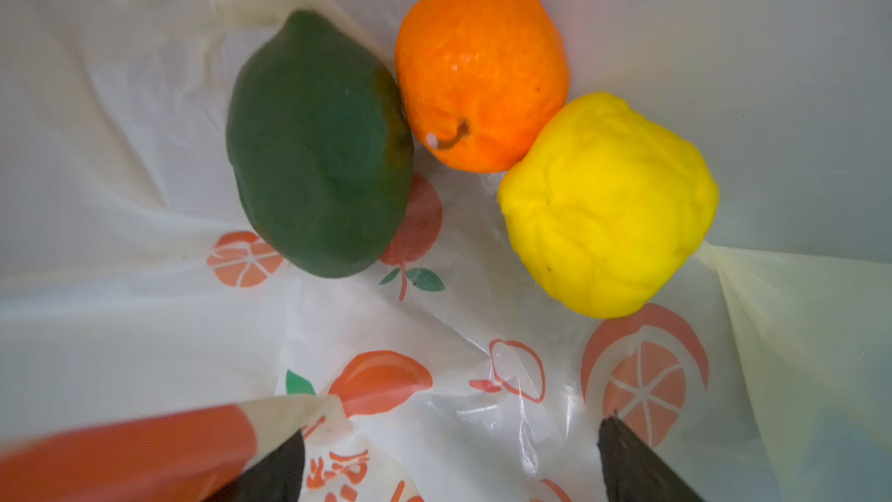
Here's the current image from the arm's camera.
> Tearing strips off a print of this image starting at its top, which of the yellow fruit @ x=610, y=192 or the orange @ x=478, y=53 is torn away first? Return JSON.
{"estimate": "the orange"}
> To get the green fruit @ x=319, y=140 farther from the gripper, should someone slide it right or left in the camera image? Return JSON.
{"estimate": "left"}
> Say someone nudges the yellow fruit @ x=610, y=192 straight away from the middle of the picture. Would it slide left or right? Return JSON.
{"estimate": "right"}
> To put the green fruit @ x=319, y=140 on the opposite side of the yellow fruit @ x=610, y=192 in the camera's view, should it be moved right or left? Return JSON.
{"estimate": "right"}
> If a level laser beam moves downward across the image from its top, which of the yellow fruit @ x=610, y=192 or the orange @ x=478, y=53 does it cross first? Return JSON.
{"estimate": "the orange"}
